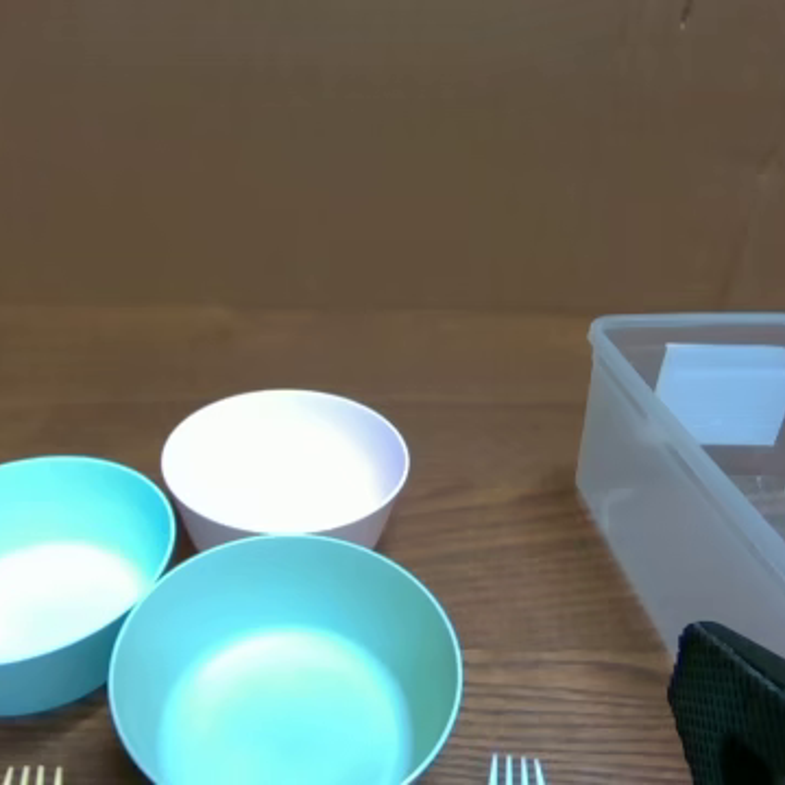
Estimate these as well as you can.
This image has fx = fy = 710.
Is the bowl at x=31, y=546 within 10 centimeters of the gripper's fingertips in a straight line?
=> Nope
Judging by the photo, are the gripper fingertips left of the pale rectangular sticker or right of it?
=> Left
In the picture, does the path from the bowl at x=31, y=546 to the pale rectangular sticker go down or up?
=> Up
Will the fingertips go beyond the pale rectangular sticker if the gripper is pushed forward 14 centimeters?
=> Nope
